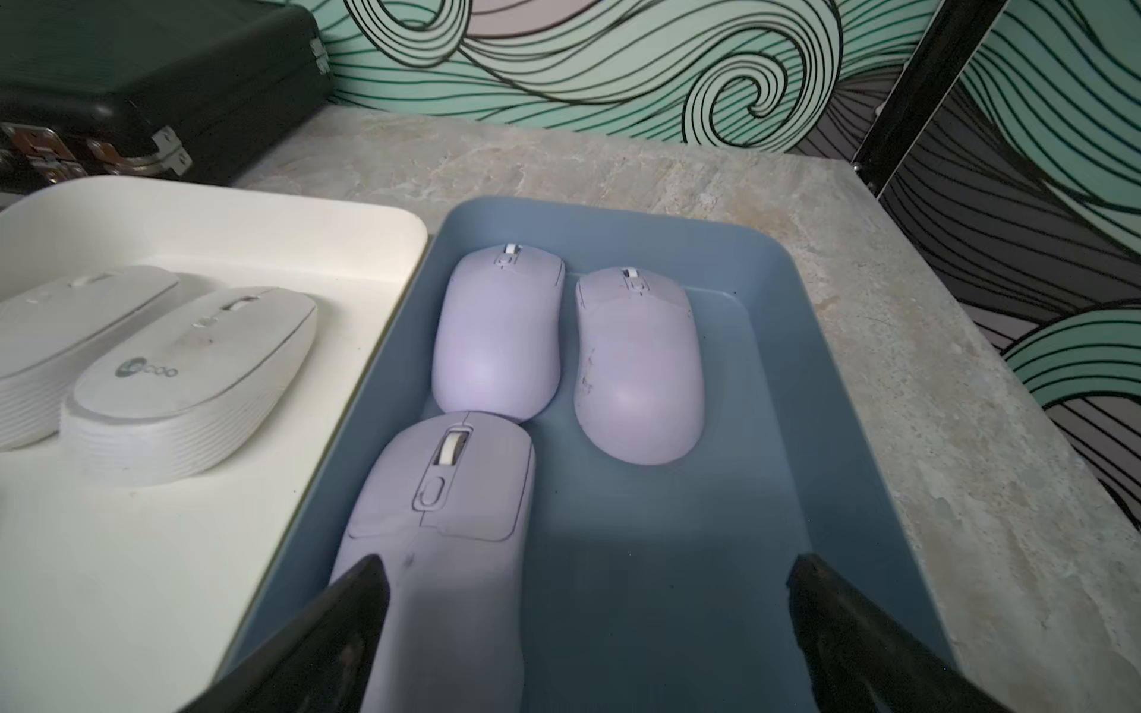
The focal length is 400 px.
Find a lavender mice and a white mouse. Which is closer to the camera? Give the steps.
Lavender mice: pixel (501, 333), depth: about 17.8 cm
White mouse: pixel (185, 382), depth: about 14.5 cm
Comparison: 14.5 < 17.8
Answer: white mouse
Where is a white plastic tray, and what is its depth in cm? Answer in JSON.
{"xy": [155, 555], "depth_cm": 13.9}
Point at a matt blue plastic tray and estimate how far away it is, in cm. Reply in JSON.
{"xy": [678, 555], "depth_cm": 15.9}
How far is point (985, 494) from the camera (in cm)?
19.9
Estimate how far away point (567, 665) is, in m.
0.13
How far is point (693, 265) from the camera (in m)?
0.25
